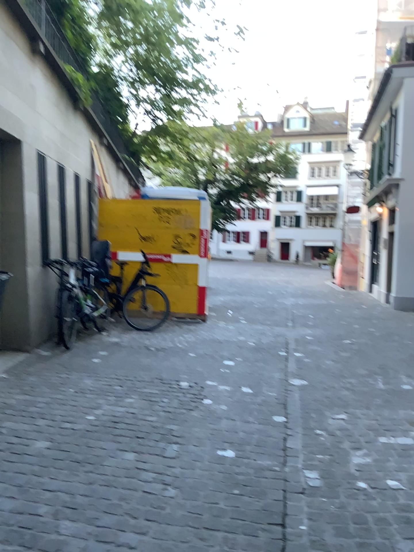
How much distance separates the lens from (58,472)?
8.20 feet

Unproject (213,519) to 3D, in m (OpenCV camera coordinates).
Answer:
(0.03, 1.19, 2.19)

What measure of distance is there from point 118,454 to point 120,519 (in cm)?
63

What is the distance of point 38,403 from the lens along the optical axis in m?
3.56

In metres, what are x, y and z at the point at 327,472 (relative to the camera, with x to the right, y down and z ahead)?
(0.71, 1.18, 2.68)

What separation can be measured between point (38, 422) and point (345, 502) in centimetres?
204

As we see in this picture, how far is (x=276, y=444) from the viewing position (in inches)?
120

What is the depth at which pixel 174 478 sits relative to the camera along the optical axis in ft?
8.27

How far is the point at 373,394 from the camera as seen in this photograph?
4043mm

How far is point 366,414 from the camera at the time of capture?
3600 millimetres

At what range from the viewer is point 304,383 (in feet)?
14.3

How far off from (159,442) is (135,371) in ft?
5.41

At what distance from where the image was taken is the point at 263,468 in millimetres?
2709

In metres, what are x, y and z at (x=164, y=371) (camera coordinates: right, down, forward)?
(-0.42, 1.01, 4.61)

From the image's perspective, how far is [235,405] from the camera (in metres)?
3.74
